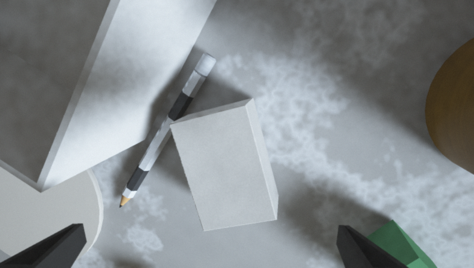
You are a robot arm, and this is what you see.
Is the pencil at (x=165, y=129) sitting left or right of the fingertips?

left

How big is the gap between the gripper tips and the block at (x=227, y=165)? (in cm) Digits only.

4.6

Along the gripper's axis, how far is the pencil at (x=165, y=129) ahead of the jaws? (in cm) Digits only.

7.3

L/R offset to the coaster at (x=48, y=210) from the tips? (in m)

0.118 to the left

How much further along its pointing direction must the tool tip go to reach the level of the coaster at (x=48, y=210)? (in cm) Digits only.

8.4

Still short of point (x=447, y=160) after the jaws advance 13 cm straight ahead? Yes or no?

No.

